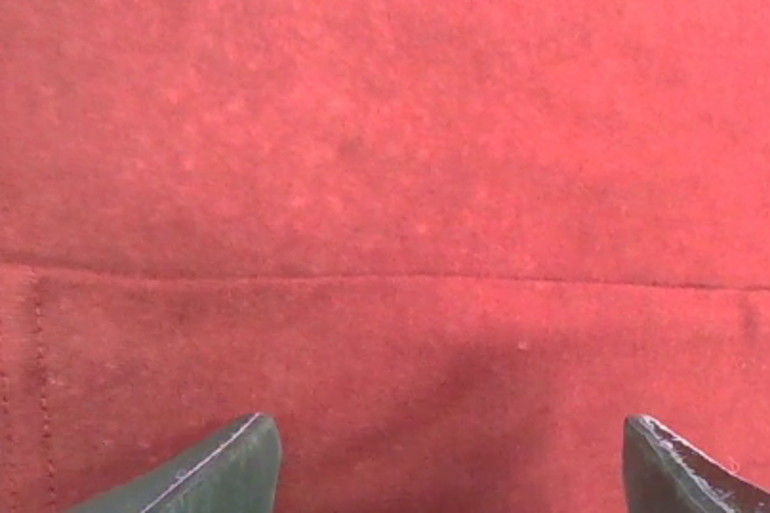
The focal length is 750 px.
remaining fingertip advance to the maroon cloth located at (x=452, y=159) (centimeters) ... 6.9
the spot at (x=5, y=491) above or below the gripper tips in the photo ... below
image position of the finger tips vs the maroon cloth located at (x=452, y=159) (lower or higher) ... lower
